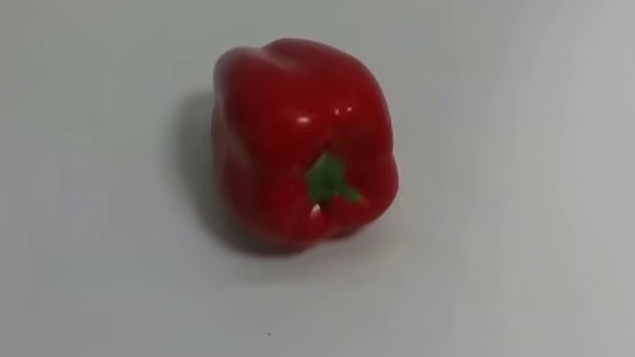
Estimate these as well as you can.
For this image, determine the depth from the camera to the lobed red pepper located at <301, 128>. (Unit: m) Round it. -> Around 0.41m.
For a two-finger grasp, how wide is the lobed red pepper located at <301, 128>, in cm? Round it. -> Around 7cm.
